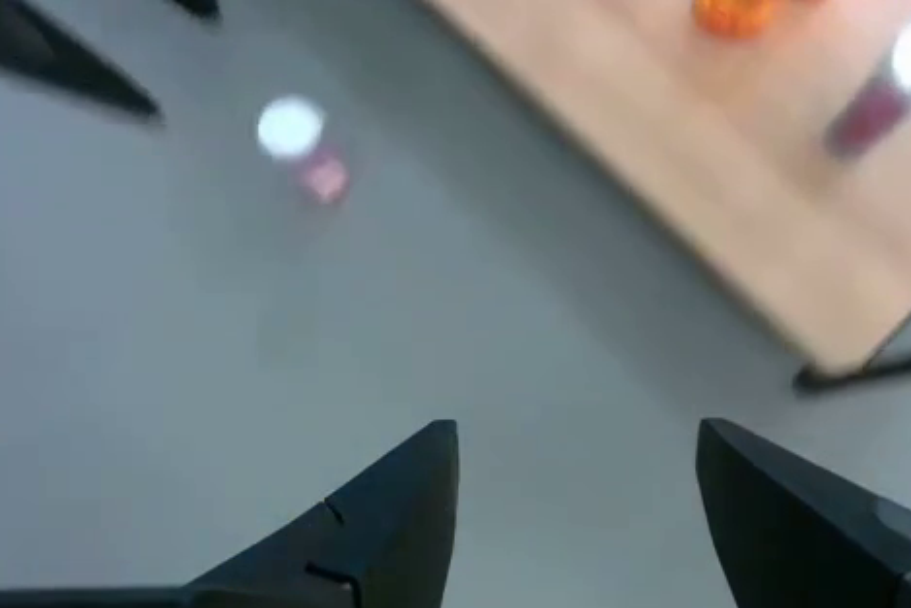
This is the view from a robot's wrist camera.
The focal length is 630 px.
depth of the white cap near (292, 117):
11.1 in
the white cap near (292, 117) sideways correction:
left: 4.6 in
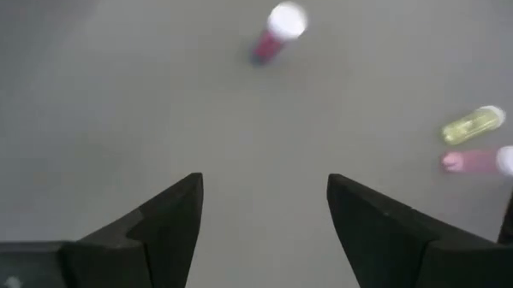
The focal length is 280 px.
depth of the small bottle near (485, 120):
11.7 in
the small bottle near (485, 120) sideways correction:
right: 10.0 in
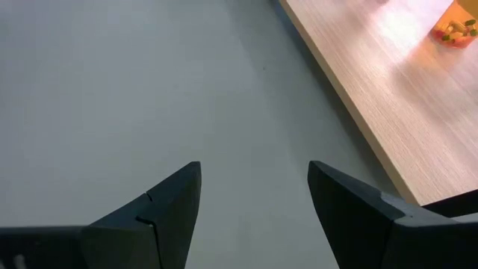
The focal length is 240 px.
depth of the orange bottle near (455, 28):
9.5 in
the orange bottle near (455, 28) sideways correction:
right: 8.3 in
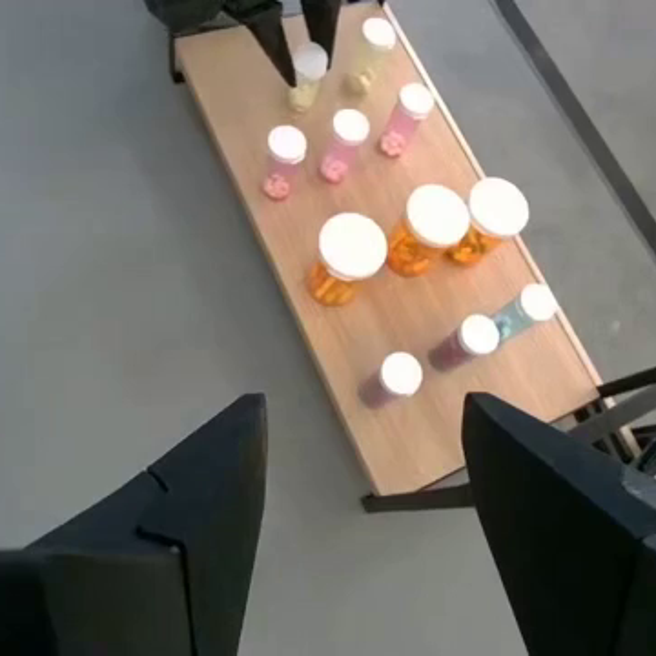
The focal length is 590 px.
depth of the bottle near (432, 226):
15.4 in
the bottle near (432, 226) sideways correction:
right: 2.5 in
